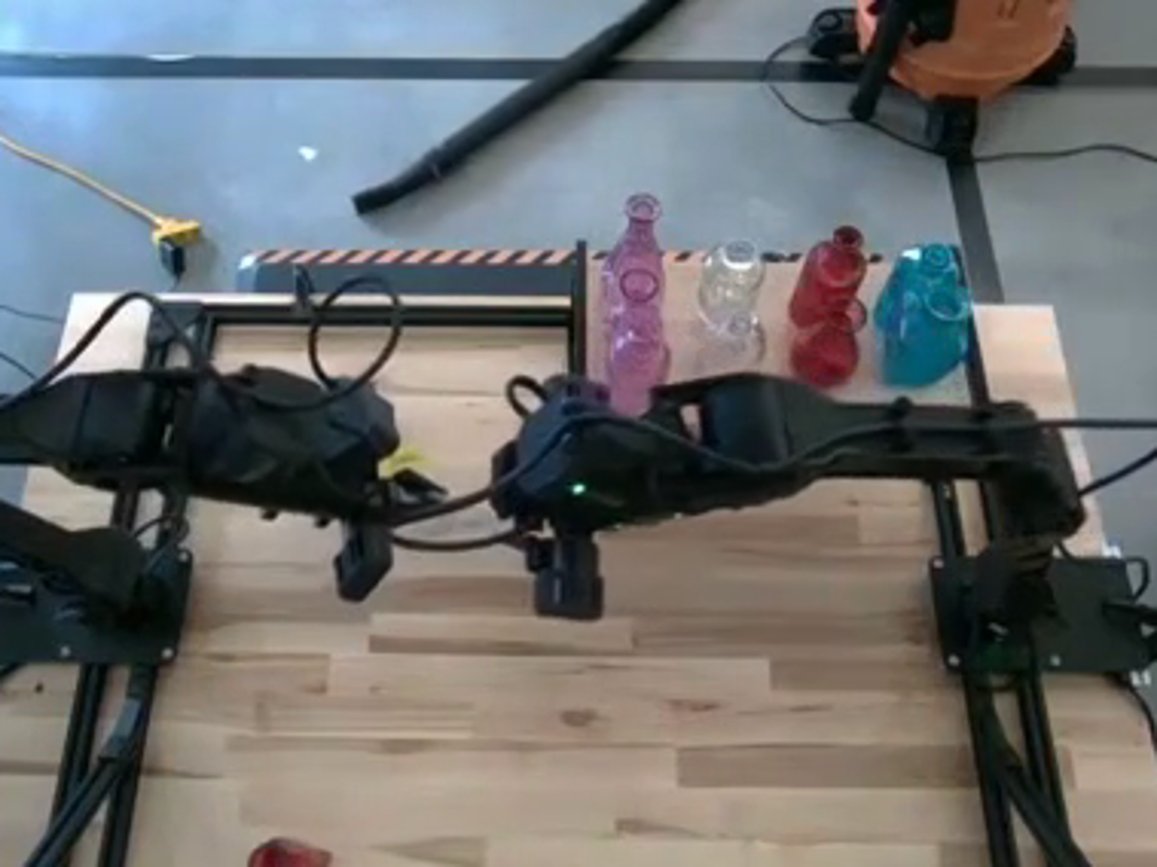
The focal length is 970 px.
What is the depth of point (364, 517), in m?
0.72
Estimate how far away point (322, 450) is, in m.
0.69
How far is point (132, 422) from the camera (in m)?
0.62
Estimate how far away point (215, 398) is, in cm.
58.7
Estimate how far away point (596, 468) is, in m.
0.58
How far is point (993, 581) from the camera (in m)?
0.90
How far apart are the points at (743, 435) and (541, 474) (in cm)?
12.3
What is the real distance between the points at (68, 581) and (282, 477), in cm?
33.5
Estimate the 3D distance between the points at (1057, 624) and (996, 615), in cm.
6.5
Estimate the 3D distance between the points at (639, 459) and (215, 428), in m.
0.27
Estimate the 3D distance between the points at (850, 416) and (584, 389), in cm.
20.5
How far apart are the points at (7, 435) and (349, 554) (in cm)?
23.3
